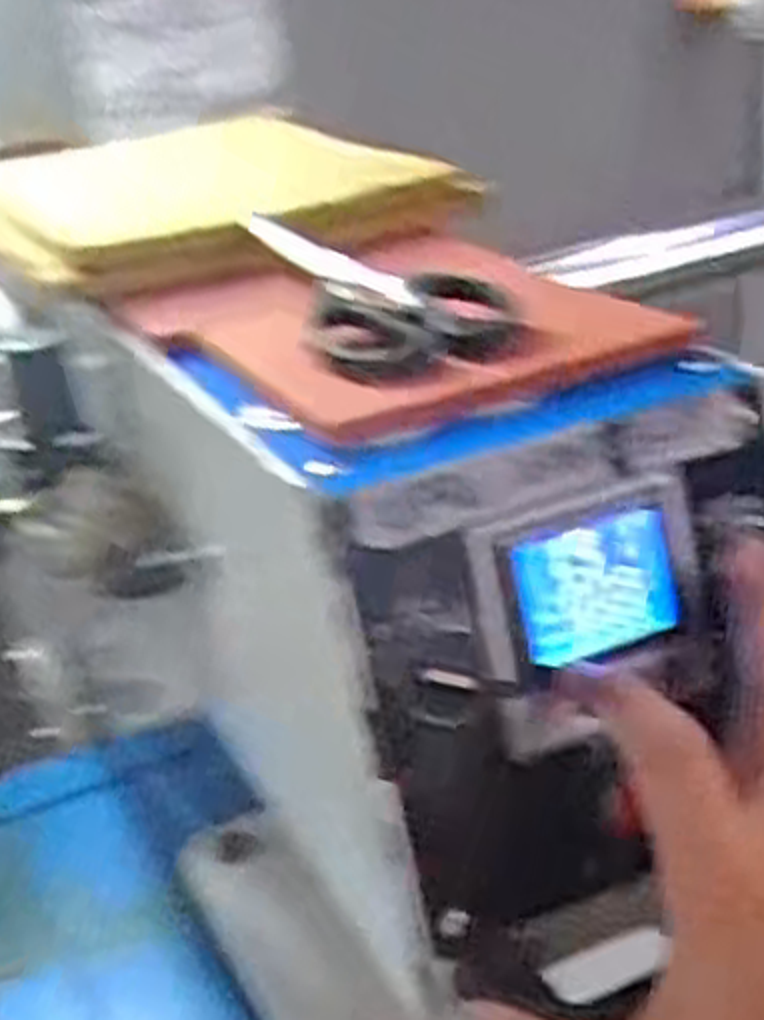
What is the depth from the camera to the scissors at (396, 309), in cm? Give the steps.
Edges: (250, 233), (519, 312)
Real span across the line of sight ≈ 10.4 cm
Span in the image = √((519 - 250)² + (312 - 233)²) = 280 px
Focal length ≈ 1370 px
Depth = focal length × real span / span in the image = 1370 × 10.4 / 280 = 50.9 cm
